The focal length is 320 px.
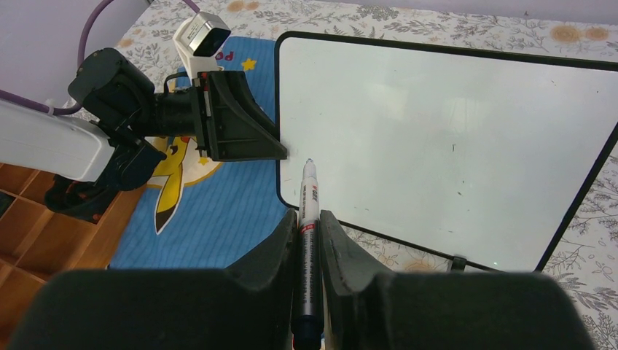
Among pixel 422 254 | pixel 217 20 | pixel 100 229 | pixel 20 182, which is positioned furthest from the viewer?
pixel 20 182

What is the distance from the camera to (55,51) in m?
0.641

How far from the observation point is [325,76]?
0.313m

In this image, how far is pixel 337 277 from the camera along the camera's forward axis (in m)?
0.074

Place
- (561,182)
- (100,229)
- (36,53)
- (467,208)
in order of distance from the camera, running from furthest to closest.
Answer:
(36,53)
(100,229)
(467,208)
(561,182)

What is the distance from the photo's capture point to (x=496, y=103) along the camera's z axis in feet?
0.852

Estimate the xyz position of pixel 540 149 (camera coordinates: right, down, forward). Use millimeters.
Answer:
(191, -25, 260)

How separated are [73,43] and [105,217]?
47.6 cm

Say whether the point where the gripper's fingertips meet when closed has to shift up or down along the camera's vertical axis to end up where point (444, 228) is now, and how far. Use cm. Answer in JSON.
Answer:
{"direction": "down", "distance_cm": 3.5}

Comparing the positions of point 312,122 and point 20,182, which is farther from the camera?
point 20,182

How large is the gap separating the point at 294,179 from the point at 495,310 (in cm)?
36.1

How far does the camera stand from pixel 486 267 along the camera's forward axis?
330 mm

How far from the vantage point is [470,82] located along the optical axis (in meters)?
0.262

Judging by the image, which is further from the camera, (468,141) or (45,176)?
(45,176)

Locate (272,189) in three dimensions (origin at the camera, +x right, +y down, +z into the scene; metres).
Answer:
(-0.054, 0.015, 0.440)

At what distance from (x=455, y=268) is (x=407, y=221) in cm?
7.2

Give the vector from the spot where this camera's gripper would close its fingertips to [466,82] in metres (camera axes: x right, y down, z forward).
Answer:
(0.130, -0.099, 0.113)

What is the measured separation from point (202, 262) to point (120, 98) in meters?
0.215

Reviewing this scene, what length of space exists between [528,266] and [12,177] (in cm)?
76.5

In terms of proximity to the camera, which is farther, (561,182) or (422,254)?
(422,254)

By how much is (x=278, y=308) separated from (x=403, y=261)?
1.123ft

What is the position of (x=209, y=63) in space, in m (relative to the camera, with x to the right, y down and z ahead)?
(-0.118, -0.133, 0.361)

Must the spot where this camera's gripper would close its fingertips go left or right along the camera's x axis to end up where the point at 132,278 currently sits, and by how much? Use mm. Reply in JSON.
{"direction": "left", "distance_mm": 19}

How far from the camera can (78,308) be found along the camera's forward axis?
3.1 cm

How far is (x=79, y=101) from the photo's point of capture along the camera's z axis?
321 mm

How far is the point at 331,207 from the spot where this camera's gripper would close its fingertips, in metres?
0.238

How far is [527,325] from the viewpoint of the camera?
3.0cm
